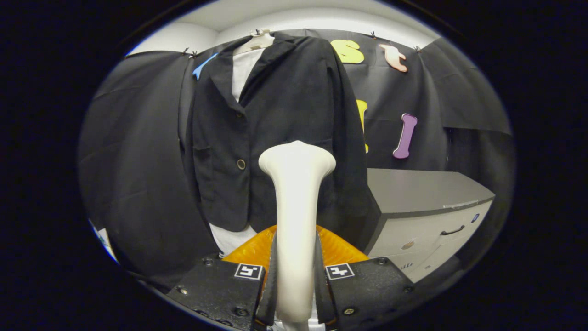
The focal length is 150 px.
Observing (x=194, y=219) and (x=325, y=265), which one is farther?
(x=194, y=219)

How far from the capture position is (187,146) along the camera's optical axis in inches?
13.06

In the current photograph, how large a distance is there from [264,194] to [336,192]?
0.480 feet

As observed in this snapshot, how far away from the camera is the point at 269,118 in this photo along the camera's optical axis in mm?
268

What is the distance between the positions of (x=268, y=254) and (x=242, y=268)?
3.0 cm

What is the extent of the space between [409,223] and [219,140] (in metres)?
0.46

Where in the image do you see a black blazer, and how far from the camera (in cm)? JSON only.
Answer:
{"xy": [275, 124], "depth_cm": 26.7}

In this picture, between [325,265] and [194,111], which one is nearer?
[325,265]

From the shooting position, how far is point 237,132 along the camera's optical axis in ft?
0.92

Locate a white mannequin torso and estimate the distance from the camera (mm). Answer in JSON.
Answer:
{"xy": [242, 69], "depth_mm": 274}

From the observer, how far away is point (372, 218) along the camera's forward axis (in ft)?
0.86

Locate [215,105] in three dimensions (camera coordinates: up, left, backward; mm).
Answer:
(168, 195, -278)

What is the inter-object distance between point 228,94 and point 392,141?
0.79m

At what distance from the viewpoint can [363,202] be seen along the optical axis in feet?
0.95

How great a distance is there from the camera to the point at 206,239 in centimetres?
85.9

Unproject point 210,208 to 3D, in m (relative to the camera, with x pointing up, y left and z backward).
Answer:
(-0.121, 0.224, -0.317)

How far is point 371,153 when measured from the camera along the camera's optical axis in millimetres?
717

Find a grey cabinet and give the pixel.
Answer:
(427, 202)

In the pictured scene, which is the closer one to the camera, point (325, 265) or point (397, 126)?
point (325, 265)

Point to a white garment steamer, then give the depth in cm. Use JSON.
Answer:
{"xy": [296, 207], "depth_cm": 12.4}

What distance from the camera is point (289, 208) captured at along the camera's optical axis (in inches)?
4.91
